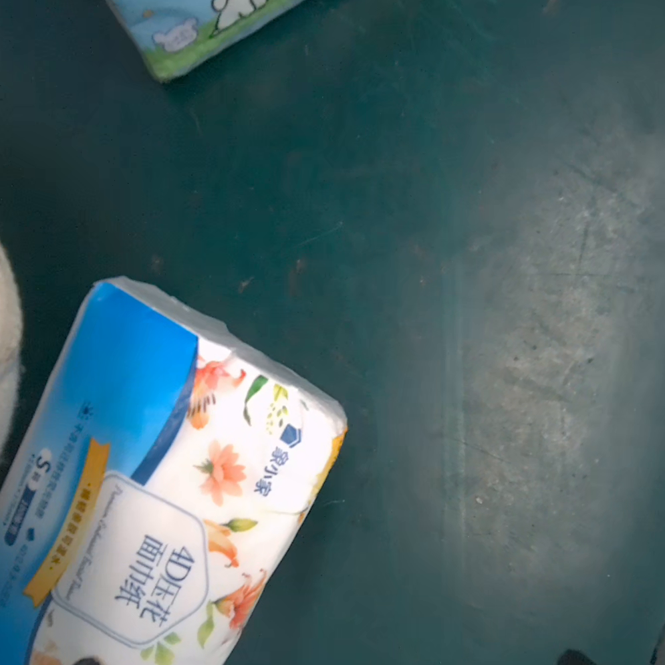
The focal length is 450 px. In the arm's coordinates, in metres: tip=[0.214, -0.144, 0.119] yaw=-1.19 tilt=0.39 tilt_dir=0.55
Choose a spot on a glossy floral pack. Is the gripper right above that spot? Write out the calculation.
Glossy floral pack: at (180, 450)
Where the gripper would land: (345, 493)
Error right in the image ≈ -0.045 m
Error up in the image ≈ 0.034 m
Image right, in the arm's axes = (cos(yaw), sin(yaw)) = (cos(-1.19), sin(-1.19)) = (0.372, -0.928)
Image up, in the arm's axes = (-sin(yaw), cos(yaw)) = (0.928, 0.372)
Move = error right × image right + error up × image up = -0.045 × (0.372, -0.928) + 0.034 × (0.928, 0.372) = (0.015, 0.054) m
Target = tip + move = (0.214, -0.144) + (0.015, 0.054) = (0.229, -0.090) m
Distance to move = √(0.015² + 0.054²) = 0.056 m
Lined up (within 0.02 m)? 0.056 ≥ 0.02, so no
